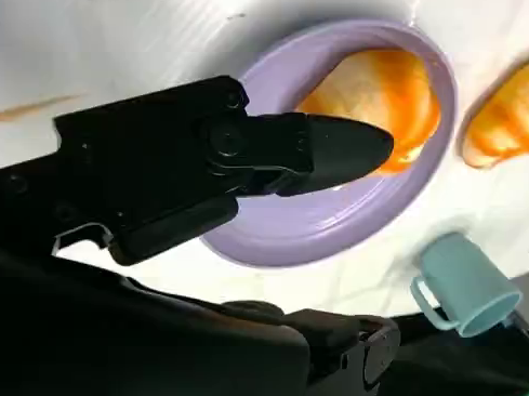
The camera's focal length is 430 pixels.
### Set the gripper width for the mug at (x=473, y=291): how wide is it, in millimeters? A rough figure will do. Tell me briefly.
Somewhere near 111 mm.

